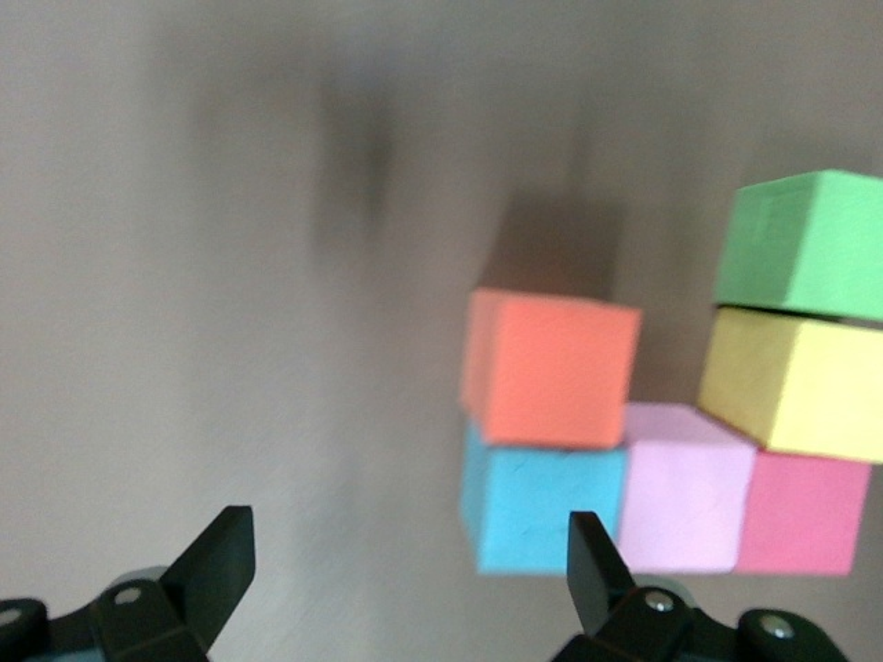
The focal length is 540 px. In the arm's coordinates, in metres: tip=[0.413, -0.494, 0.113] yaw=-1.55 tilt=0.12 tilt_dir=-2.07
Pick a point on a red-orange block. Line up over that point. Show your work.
Red-orange block: pixel (547, 364)
Spot straight below the gripper: (402, 421)
Error right in the picture ≈ 0.060 m
Error up in the picture ≈ 0.041 m
Picture right, in the arm's axes = (cos(yaw), sin(yaw)) = (cos(-1.55), sin(-1.55)) = (0.021, -1.000)
Picture up, in the arm's axes = (-sin(yaw), cos(yaw)) = (1.000, 0.021)
Move = error right × picture right + error up × picture up = 0.060 × (0.021, -1.000) + 0.041 × (1.000, 0.021) = (0.042, -0.059) m
Goal = tip + move = (0.413, -0.494) + (0.042, -0.059) = (0.455, -0.553) m
Distance to move = √(0.042² + (-0.059)²) = 0.072 m
Already lined up (within 0.02 m)? 0.072 ≥ 0.02, so no
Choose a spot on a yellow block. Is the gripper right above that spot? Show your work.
Yellow block: pixel (789, 379)
Spot straight below the gripper: (402, 421)
Error right in the picture ≈ 0.172 m
Error up in the picture ≈ 0.028 m
Picture right, in the arm's axes = (cos(yaw), sin(yaw)) = (cos(-1.55), sin(-1.55)) = (0.021, -1.000)
Picture up, in the arm's axes = (-sin(yaw), cos(yaw)) = (1.000, 0.021)
Move = error right × picture right + error up × picture up = 0.172 × (0.021, -1.000) + 0.028 × (1.000, 0.021) = (0.032, -0.171) m
Goal = tip + move = (0.413, -0.494) + (0.032, -0.171) = (0.445, -0.665) m
Distance to move = √(0.032² + (-0.171)²) = 0.174 m
Lined up (within 0.02 m)? 0.174 ≥ 0.02, so no
